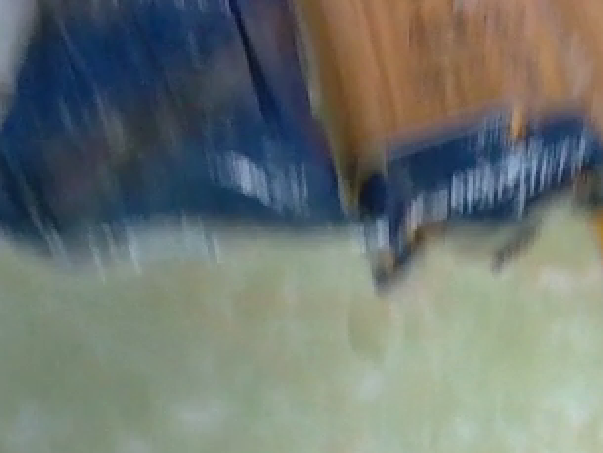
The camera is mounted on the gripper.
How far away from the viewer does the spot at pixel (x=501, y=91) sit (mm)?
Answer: 187 mm
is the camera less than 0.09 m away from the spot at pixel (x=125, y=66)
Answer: no
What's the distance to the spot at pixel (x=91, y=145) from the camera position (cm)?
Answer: 15.8 cm
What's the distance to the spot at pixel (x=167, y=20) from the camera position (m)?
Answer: 0.167 m
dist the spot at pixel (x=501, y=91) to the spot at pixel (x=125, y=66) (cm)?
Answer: 8.7 cm
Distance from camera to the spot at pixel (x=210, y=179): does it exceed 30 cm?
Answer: no
